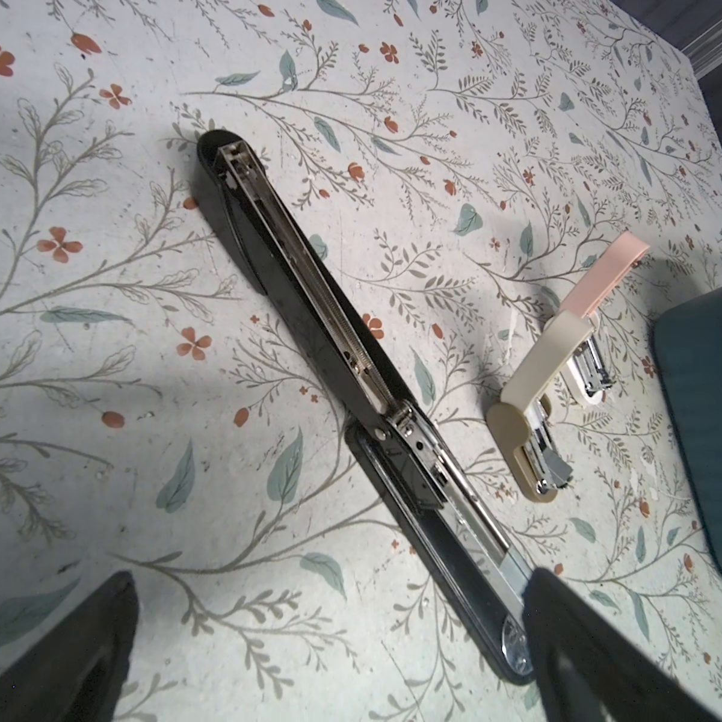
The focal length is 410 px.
<question>Once the picture is given a quarter turn to the right, is the pink-and-white stapler seen at (x=590, y=325) positioned higher or lower than the long black stapler seen at (x=346, y=374)?</question>
<answer>lower</answer>
<question>If the long black stapler seen at (x=346, y=374) and the pink-and-white stapler seen at (x=590, y=325) were both pushed leftward across the camera's view, which of the pink-and-white stapler seen at (x=590, y=325) or the long black stapler seen at (x=346, y=374) would be in the lead?</question>
<answer>the long black stapler</answer>
<question>With sorted(objs, key=lambda o: o.x), would the beige stapler seen at (x=529, y=407) appear before or after a detection at the image's centre column?</question>
<answer>after</answer>
